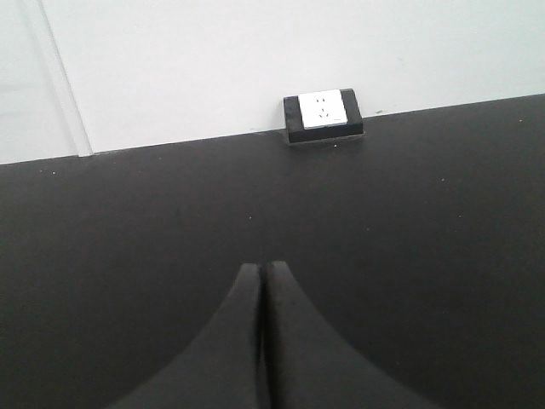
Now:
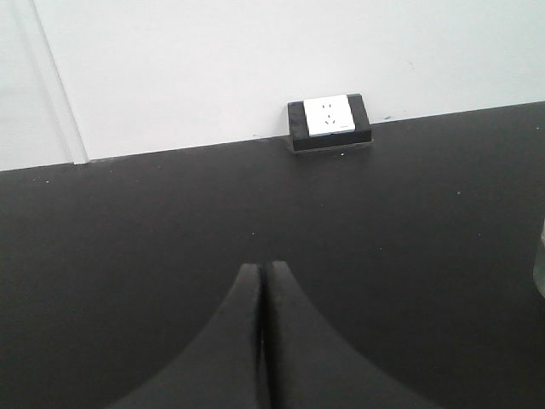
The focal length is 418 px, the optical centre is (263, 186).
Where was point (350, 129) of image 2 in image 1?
[343, 122]
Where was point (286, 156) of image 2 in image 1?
[282, 148]
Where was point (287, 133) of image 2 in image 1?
[283, 126]
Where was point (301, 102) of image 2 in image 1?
[296, 97]
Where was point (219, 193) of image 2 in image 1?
[217, 183]
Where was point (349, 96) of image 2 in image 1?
[342, 91]
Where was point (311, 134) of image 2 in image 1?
[305, 127]
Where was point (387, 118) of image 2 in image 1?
[379, 112]
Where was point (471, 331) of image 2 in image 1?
[447, 300]
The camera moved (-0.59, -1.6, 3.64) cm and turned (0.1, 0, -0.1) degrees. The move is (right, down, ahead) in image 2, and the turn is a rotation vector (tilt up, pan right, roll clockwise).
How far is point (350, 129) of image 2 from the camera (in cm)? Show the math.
Match in image 1: (343, 122)
Lens distortion: small
With the camera's turn undone = (343, 122) rotated by (-0.1, 0, 0.1) degrees = (343, 123)
Shift in x = 343 - 350 = -7 px, too small to triangulate
Estimated depth ~ 77.4 cm
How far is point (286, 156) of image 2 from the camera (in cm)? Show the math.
Match in image 1: (282, 148)
Lens distortion: small
With the camera's turn undone = (282, 148) rotated by (-0.1, 0, 0.1) degrees = (282, 149)
Shift in y = 149 - 156 = -7 px, too small to triangulate
Estimated depth ~ 77.2 cm
